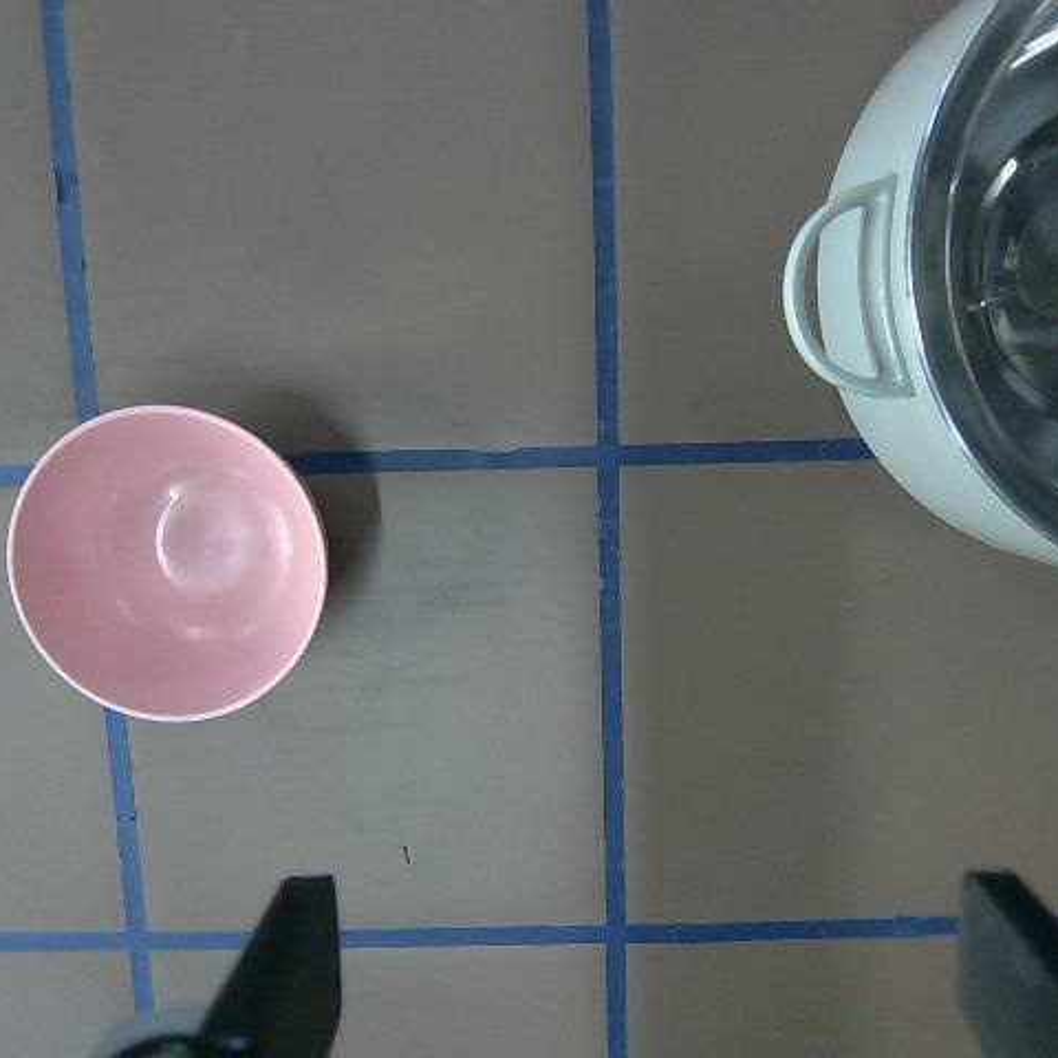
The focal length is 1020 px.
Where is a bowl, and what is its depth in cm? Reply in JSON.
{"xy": [168, 549], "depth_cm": 47.4}
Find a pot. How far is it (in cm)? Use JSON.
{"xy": [995, 241], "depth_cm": 40.9}
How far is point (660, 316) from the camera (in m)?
0.462
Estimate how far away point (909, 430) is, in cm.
36.8
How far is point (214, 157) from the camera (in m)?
0.455
